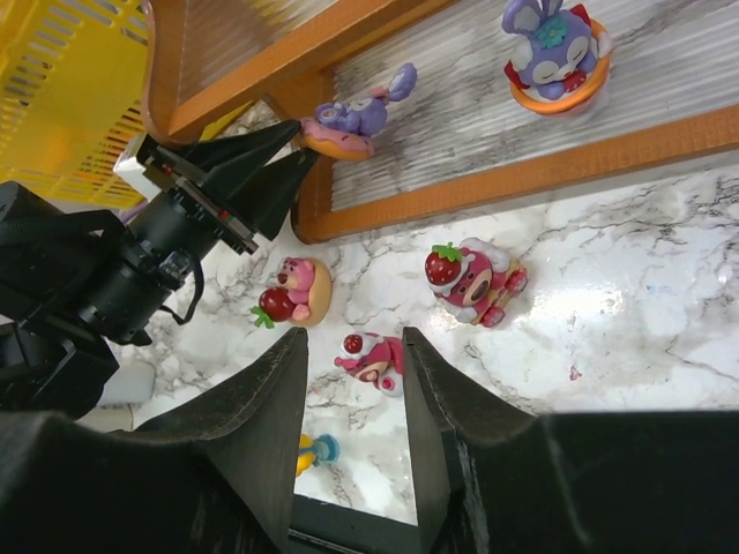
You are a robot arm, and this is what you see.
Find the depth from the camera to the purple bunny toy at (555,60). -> about 0.219 meters
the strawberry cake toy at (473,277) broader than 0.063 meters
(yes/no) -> no
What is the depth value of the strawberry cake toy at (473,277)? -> about 0.271 meters
